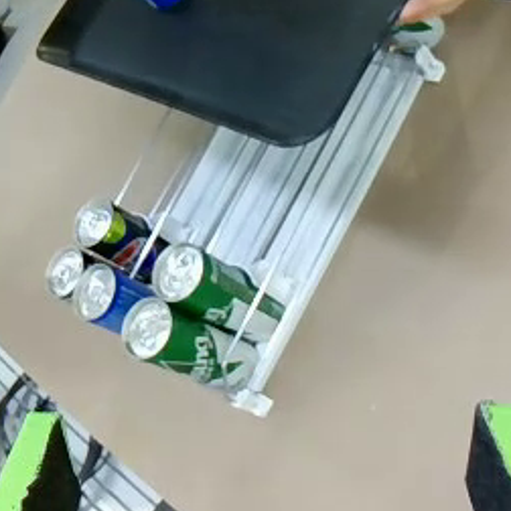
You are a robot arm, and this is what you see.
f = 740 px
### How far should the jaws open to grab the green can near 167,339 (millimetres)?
Somewhere near 45 mm.

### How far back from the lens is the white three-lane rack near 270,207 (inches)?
Close to 29.3 in.

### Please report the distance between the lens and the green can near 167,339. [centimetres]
56.8 cm.

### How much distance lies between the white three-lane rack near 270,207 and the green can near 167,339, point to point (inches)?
8.6 in

